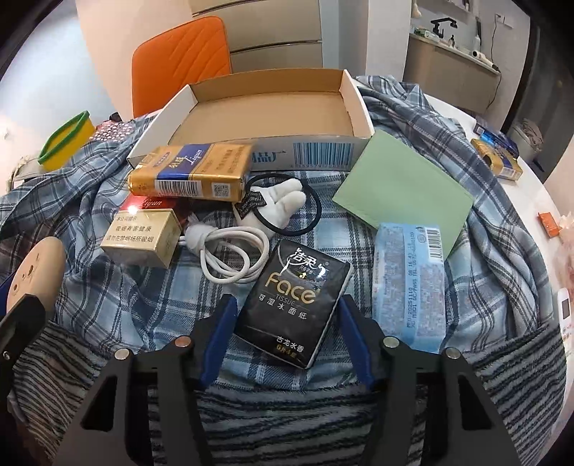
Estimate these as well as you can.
Prompt: With the gripper opened to 2.7 cm, will the black tissue pack fit between the fingers?
Response: No.

